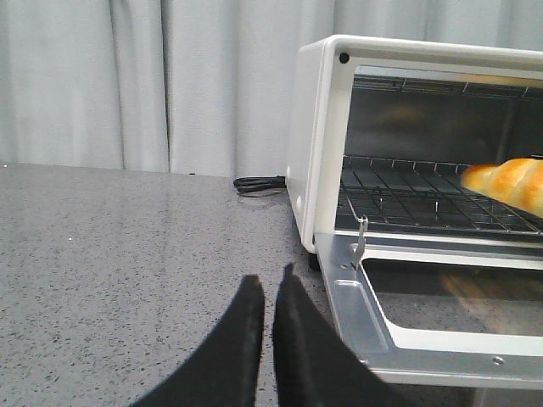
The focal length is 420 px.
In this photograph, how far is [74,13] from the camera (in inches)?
24.27

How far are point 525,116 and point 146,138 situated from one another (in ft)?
1.751

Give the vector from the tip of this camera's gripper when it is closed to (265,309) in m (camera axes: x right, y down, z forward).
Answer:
(-0.001, -0.006, -0.026)

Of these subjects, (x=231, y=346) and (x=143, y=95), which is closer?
(x=231, y=346)

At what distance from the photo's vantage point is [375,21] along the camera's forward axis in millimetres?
626

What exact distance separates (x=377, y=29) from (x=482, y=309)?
0.439 meters

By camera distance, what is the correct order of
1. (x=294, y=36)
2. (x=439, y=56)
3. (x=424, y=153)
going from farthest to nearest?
(x=294, y=36) → (x=424, y=153) → (x=439, y=56)

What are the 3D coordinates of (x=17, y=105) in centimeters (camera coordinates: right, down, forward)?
(-39.8, -12.7, 66.1)

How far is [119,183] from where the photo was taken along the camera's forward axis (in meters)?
0.609

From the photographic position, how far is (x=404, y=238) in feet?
1.192

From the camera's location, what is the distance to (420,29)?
66.0 cm

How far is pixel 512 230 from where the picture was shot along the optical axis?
0.402 meters

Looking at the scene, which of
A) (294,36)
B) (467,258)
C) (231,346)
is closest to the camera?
(231,346)

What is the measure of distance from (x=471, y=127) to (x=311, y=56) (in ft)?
0.898

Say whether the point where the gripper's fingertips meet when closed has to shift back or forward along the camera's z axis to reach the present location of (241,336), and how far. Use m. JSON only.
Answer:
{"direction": "back", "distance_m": 0.036}

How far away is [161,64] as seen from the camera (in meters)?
0.638

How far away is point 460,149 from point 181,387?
55.3 cm

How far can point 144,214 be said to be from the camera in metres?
0.503

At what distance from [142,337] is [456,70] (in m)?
0.300

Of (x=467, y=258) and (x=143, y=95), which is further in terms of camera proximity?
(x=143, y=95)

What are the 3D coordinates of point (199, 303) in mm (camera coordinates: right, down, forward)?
(-56, 91, 326)

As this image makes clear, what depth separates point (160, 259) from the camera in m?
0.392

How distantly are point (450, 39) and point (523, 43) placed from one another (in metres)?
0.132

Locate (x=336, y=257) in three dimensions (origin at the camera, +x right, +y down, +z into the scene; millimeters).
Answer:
(50, 55, 326)

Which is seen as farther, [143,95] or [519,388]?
[143,95]

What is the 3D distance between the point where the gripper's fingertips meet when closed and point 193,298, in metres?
0.231

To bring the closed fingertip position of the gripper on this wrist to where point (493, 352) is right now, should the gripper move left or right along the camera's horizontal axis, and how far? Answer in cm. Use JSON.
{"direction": "right", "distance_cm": 12.4}
